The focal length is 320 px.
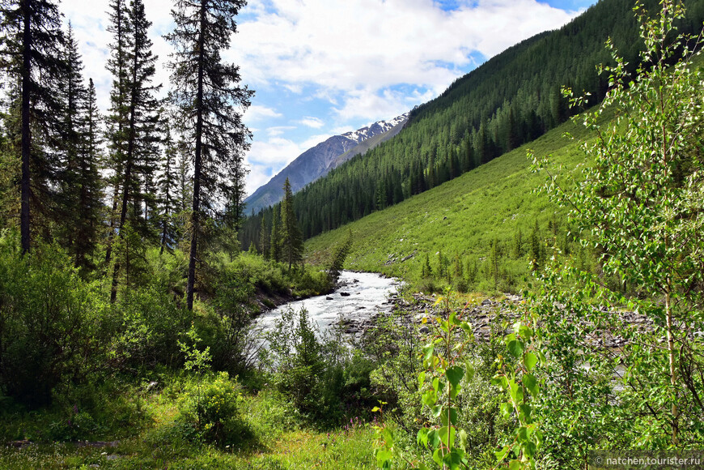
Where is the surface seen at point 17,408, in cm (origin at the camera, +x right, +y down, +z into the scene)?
(-664, 345, 626)

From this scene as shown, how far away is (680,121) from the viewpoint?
3.81 m

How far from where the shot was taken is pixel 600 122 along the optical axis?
54062mm

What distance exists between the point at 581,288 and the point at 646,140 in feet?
6.32

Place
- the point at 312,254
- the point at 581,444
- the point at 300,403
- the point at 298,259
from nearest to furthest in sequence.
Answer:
the point at 581,444
the point at 300,403
the point at 298,259
the point at 312,254

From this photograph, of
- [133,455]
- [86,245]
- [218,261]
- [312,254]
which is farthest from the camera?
[312,254]

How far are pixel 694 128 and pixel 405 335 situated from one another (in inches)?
260

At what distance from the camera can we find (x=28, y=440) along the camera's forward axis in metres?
5.49

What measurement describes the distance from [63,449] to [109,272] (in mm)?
9860

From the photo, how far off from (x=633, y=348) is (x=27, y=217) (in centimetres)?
1662

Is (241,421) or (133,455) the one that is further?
(241,421)

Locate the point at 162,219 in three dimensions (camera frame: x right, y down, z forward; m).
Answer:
(-11.28, -0.94, 18.75)

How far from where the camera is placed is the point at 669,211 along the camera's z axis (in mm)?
3221

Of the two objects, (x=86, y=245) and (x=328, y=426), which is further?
(x=86, y=245)

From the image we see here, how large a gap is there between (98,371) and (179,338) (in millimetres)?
2936

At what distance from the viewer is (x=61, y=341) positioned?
7.00m

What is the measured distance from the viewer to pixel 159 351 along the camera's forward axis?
34.3 ft

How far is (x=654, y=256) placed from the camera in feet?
11.6

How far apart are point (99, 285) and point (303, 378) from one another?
6868 mm

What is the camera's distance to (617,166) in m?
3.84

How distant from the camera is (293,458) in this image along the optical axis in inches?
243

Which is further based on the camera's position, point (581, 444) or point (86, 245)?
point (86, 245)

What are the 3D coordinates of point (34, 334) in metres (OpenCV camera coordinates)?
(-6.71, 2.09, 6.66)
